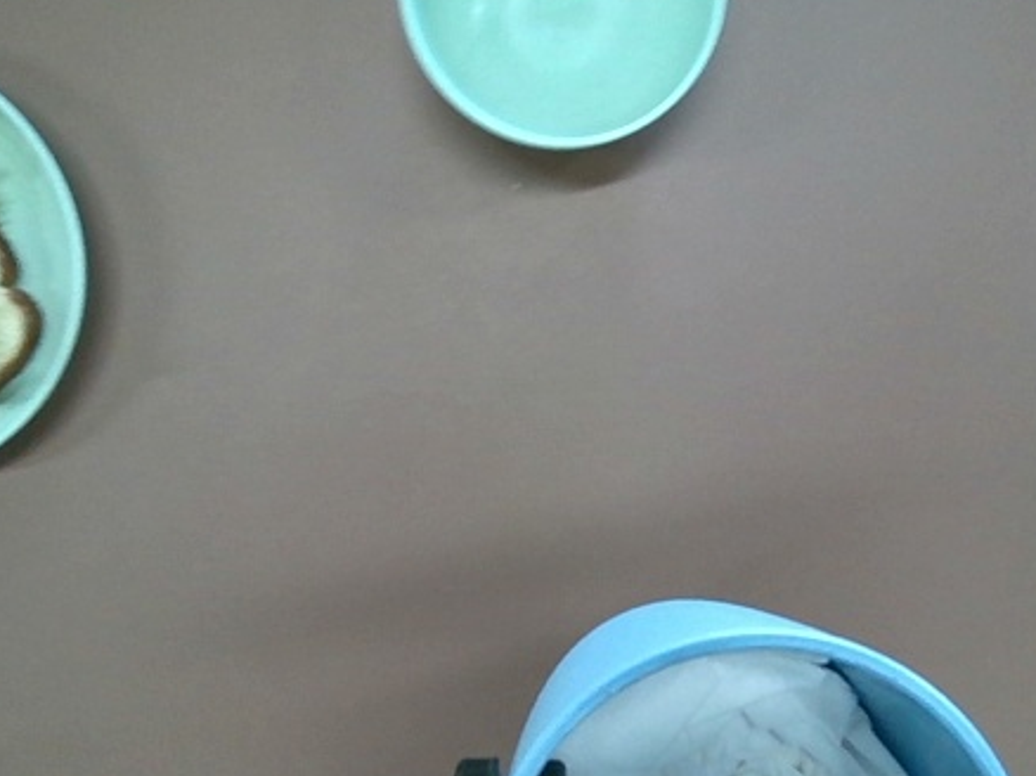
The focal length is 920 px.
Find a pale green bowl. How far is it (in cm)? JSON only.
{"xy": [564, 8], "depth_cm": 41.8}
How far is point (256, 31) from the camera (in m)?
0.424
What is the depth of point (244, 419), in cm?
44.1
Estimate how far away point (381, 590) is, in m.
0.451
